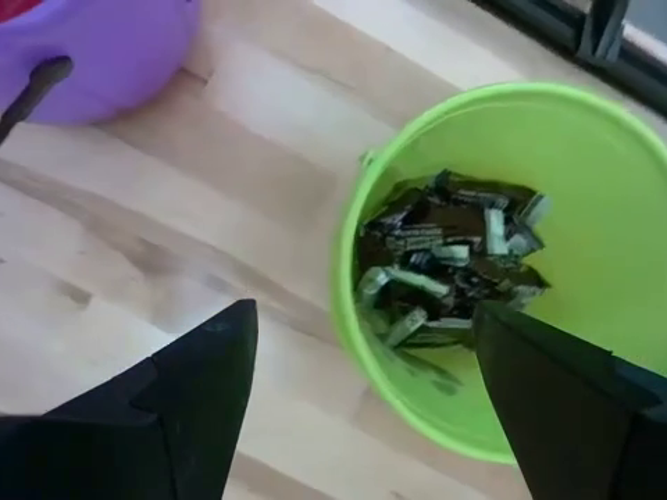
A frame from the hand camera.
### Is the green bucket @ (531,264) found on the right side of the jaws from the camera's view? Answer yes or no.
Yes.

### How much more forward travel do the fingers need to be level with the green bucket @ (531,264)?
15.5 cm.

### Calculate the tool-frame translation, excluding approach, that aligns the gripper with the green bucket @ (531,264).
Right: 10.8 cm, down: 4.9 cm.

